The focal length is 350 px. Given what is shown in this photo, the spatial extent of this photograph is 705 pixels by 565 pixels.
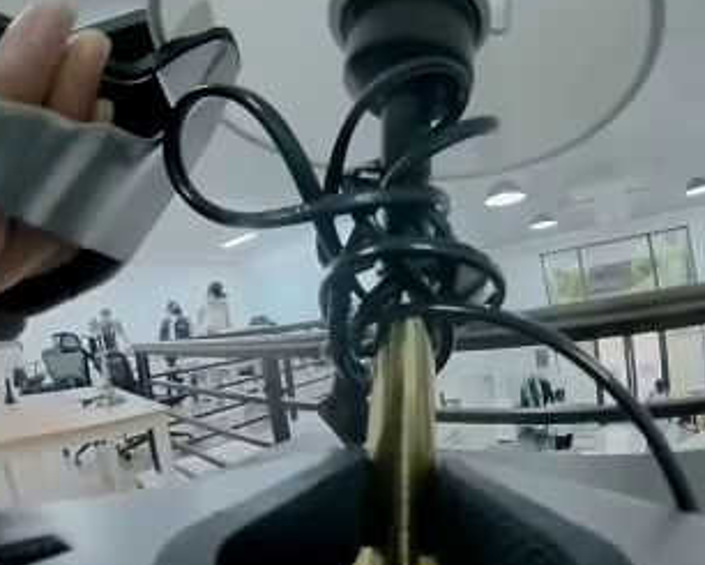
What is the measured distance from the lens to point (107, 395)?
1627 mm

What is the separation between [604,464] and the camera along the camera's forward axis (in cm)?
47.1

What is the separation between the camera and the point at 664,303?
0.494 metres

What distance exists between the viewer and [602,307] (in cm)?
57.7

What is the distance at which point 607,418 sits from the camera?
586mm

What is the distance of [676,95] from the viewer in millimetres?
2738

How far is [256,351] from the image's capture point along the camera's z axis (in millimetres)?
1296

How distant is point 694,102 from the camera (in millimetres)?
2683
